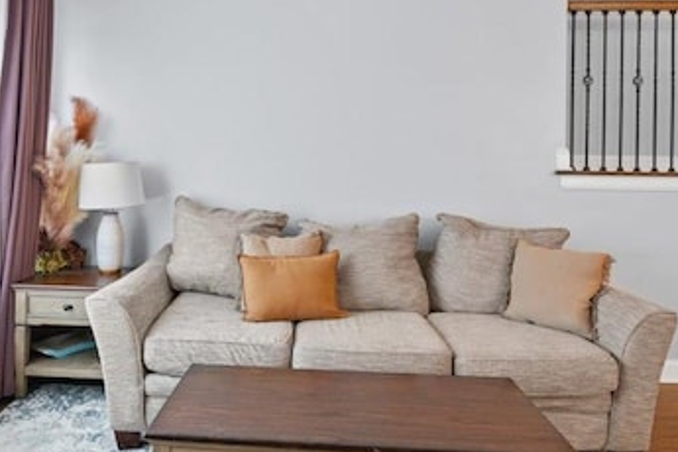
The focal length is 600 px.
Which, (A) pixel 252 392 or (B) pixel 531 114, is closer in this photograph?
(A) pixel 252 392

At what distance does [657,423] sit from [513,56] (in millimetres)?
2020

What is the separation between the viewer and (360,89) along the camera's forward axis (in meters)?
3.44

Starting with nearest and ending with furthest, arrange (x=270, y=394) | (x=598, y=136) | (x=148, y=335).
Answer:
(x=270, y=394) → (x=148, y=335) → (x=598, y=136)

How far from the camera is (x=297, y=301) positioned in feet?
9.16

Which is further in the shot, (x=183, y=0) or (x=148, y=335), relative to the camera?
(x=183, y=0)

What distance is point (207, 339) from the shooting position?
2.51 m

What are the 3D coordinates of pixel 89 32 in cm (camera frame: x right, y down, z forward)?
(-148, -115, 334)

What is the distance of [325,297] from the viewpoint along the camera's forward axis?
2.86 m

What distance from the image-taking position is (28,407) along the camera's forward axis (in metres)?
2.83

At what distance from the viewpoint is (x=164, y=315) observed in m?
2.74

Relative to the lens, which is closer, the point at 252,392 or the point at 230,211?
the point at 252,392

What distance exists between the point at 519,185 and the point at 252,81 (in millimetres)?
1663

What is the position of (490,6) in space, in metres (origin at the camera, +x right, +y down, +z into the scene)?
(0.86, -1.27, 3.42)

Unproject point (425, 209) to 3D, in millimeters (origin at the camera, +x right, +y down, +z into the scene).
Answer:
(490, -107, 3519)

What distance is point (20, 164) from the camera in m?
2.89

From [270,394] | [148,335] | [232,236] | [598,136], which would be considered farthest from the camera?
[598,136]

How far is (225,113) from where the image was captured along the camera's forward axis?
11.2 feet

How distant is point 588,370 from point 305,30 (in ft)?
7.40

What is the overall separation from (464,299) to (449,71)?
4.28ft

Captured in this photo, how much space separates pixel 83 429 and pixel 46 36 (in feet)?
6.92

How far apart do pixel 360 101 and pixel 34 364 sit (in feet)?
7.43

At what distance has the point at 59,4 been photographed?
3.32 metres
